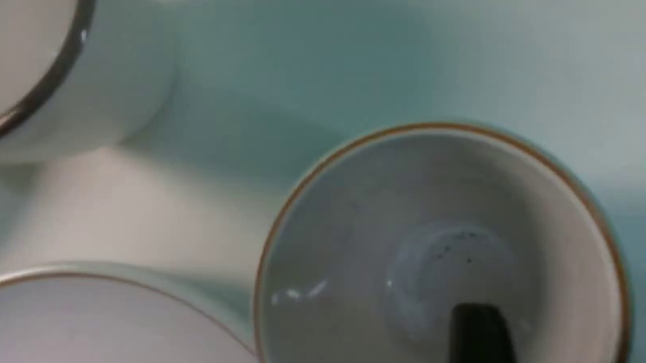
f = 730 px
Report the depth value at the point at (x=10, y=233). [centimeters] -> 25.7 centimeters.
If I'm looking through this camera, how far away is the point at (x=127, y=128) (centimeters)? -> 23.0 centimeters.
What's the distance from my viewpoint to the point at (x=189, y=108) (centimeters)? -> 24.2 centimeters.
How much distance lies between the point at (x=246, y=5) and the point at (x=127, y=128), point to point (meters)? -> 0.055 meters.
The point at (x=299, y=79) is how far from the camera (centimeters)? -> 23.2 centimeters.
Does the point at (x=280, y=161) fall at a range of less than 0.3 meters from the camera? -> Yep.
